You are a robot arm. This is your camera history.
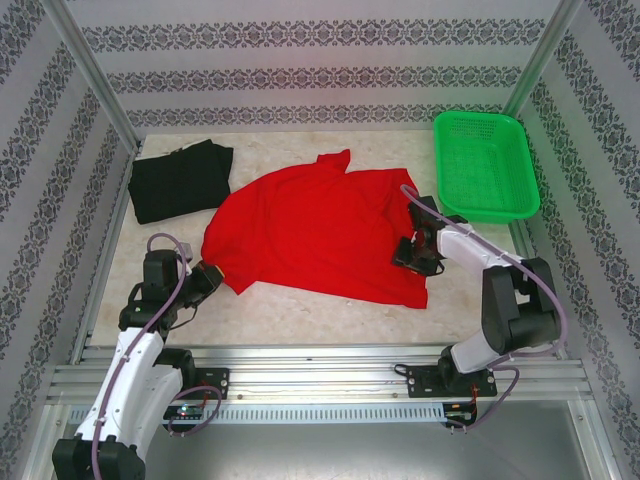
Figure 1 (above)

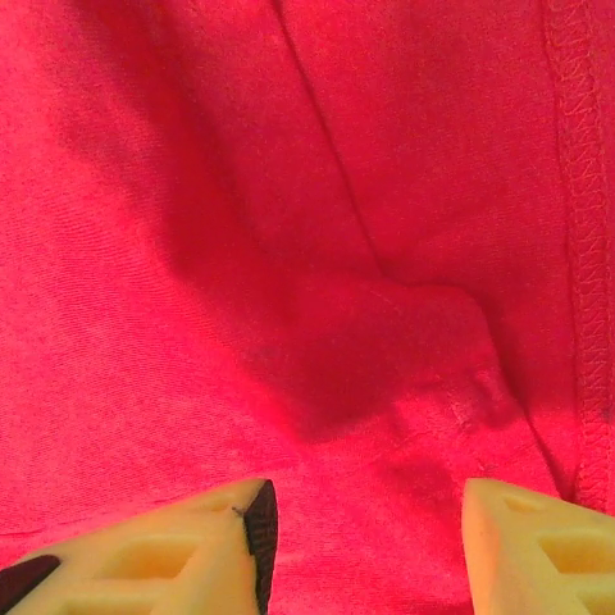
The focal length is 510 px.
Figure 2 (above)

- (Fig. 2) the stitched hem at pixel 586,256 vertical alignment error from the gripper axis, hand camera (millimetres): up by 40
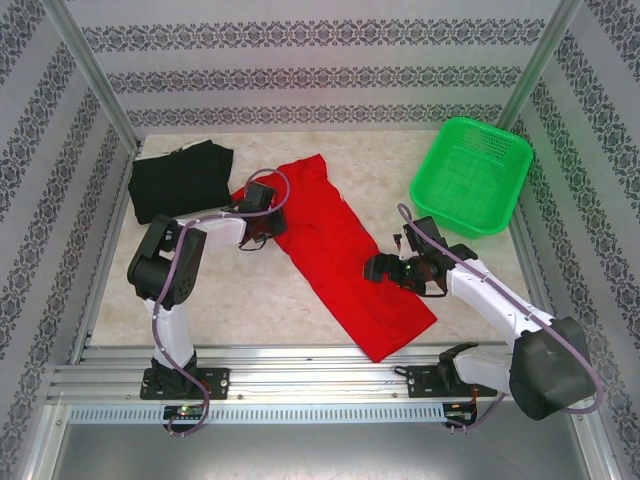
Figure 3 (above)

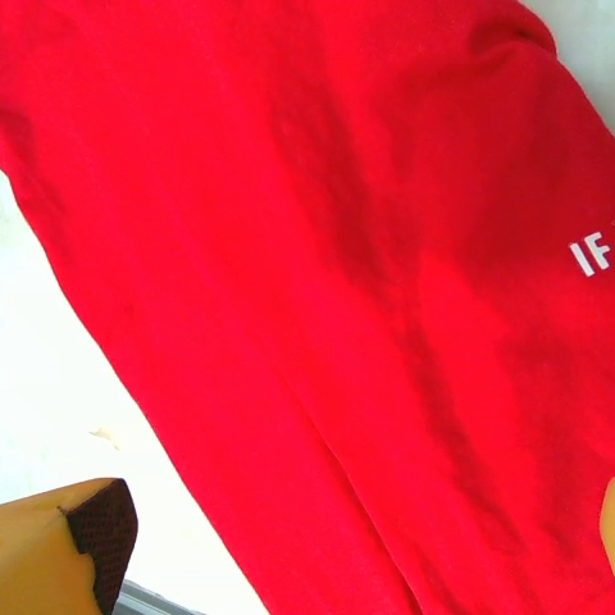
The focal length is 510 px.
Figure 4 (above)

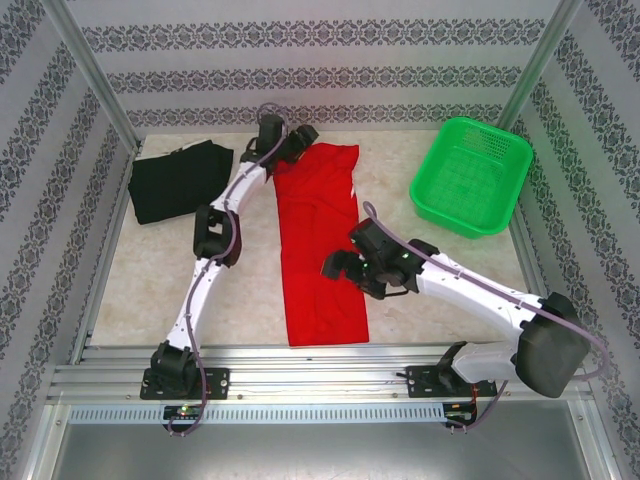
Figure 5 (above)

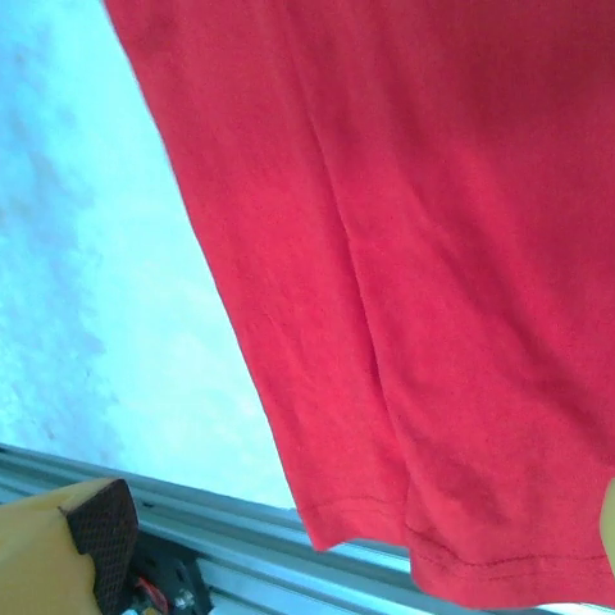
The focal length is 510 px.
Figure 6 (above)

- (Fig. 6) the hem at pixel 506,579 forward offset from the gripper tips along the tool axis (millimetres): 51
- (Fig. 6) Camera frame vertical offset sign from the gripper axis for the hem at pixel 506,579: down
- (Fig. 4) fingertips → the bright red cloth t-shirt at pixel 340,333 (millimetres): 77
